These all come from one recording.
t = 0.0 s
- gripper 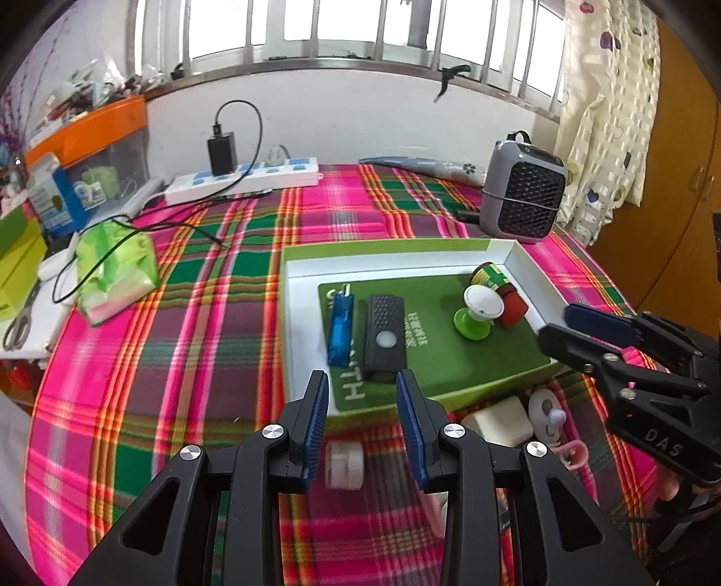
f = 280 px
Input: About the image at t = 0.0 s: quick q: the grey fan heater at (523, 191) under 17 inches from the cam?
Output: Yes
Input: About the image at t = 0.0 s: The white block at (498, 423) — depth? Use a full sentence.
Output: The range from the camera to the white block at (498, 423) is 5.6 inches.
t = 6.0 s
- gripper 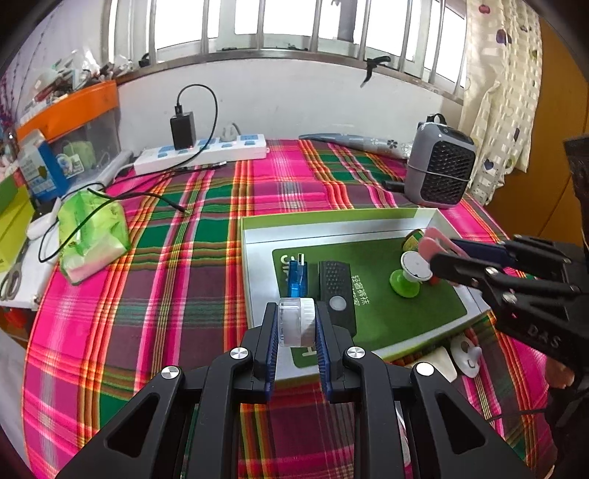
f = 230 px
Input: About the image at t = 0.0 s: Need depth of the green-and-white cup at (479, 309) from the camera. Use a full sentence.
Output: The distance from the camera to the green-and-white cup at (479, 309) comes out to 7.4 inches.
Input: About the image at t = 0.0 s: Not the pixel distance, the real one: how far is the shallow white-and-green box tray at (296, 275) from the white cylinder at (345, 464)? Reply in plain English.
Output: Straight-line distance, the shallow white-and-green box tray at (296, 275) to the white cylinder at (345, 464): 6.5 inches.
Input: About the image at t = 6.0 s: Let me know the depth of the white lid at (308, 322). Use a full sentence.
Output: The camera sees the white lid at (308, 322) at a depth of 4.3 inches.
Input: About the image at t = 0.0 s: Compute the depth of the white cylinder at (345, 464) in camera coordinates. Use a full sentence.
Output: The camera sees the white cylinder at (345, 464) at a depth of 4.8 inches.
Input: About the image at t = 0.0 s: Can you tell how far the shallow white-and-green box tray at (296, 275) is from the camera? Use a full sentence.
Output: The camera sees the shallow white-and-green box tray at (296, 275) at a depth of 9.4 inches.
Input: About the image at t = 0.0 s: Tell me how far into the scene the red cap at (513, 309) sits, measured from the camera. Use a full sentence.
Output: The depth of the red cap at (513, 309) is 8.0 inches.
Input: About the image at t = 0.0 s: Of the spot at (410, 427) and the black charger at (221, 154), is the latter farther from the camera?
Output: Yes
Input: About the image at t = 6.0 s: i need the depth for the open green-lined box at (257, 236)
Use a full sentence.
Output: Measured from the camera, the open green-lined box at (257, 236) is 8.7 inches away.
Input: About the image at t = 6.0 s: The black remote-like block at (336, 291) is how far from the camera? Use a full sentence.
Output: The black remote-like block at (336, 291) is at a depth of 6.6 inches.
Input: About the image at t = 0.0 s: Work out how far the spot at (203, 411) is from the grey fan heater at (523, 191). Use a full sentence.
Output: The Euclidean distance from the spot at (203, 411) to the grey fan heater at (523, 191) measures 14.9 inches.
